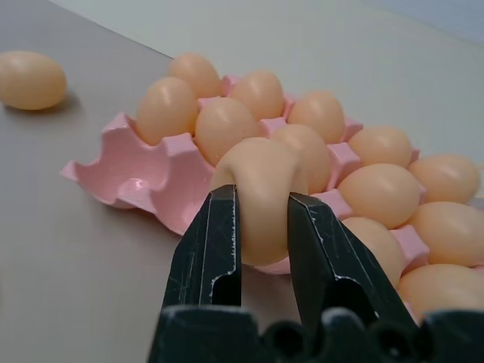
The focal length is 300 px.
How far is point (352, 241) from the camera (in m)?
0.071
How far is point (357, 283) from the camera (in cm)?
6.3
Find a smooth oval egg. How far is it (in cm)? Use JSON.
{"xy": [259, 90], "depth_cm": 21.1}
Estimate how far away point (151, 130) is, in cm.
18.3
